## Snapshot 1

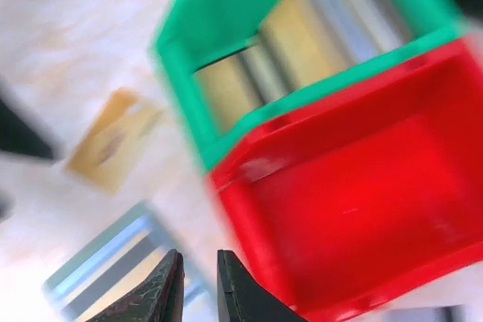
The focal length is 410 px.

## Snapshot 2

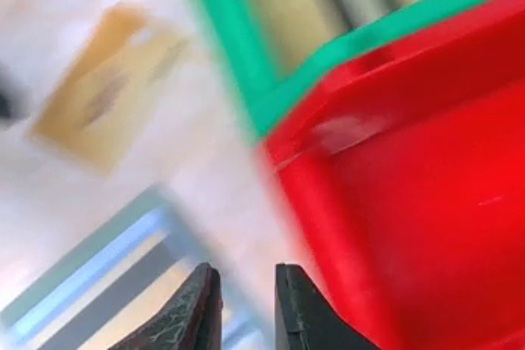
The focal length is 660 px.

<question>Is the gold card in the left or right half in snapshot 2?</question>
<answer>left</answer>
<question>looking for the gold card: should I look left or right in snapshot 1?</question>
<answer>left</answer>
